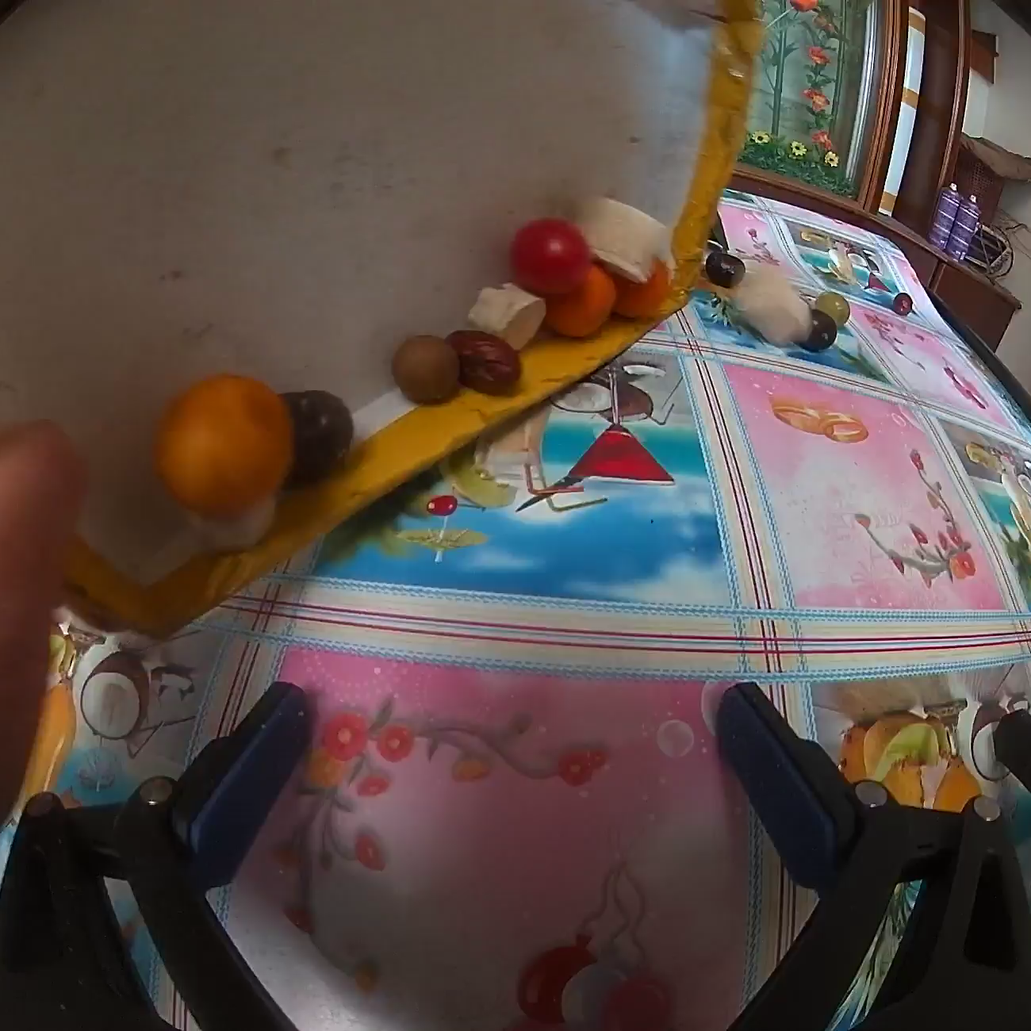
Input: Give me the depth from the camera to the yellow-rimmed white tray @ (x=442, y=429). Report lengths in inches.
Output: 5.7 inches
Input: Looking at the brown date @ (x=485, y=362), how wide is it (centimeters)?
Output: 2.2 centimeters
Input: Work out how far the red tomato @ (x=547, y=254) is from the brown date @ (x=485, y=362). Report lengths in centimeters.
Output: 4.2 centimeters
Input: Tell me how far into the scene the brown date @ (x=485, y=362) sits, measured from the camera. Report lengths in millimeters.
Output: 147 millimeters
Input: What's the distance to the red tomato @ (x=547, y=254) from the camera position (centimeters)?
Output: 13.8 centimeters
